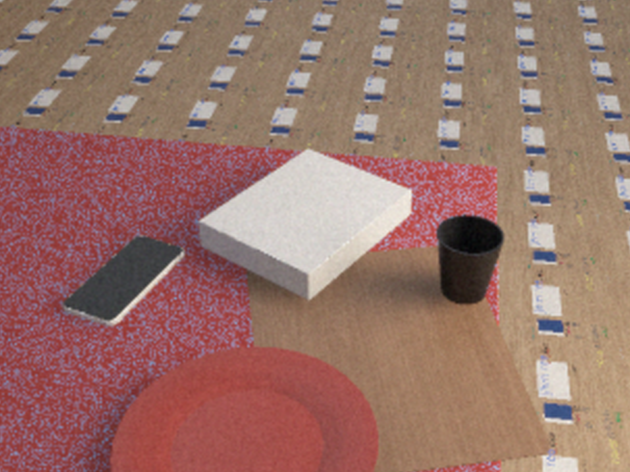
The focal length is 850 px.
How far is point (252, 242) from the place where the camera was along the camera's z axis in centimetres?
103.6

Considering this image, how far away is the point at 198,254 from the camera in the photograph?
108.5cm

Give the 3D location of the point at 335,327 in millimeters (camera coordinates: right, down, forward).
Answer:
(24, 105, 972)

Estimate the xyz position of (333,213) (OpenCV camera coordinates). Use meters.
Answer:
(0.024, -0.029, 1.083)

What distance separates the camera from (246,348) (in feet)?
3.041

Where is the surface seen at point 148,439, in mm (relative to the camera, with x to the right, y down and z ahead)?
(-161, 198, 834)

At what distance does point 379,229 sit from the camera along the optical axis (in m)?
1.090

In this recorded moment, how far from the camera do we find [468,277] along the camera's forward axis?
0.965m

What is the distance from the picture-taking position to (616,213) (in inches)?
101.66

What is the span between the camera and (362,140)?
2.946m

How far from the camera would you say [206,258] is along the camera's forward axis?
1.078 meters

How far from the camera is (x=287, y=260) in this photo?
39.60 inches

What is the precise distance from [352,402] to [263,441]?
3.88 inches

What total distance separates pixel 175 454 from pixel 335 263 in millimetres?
312
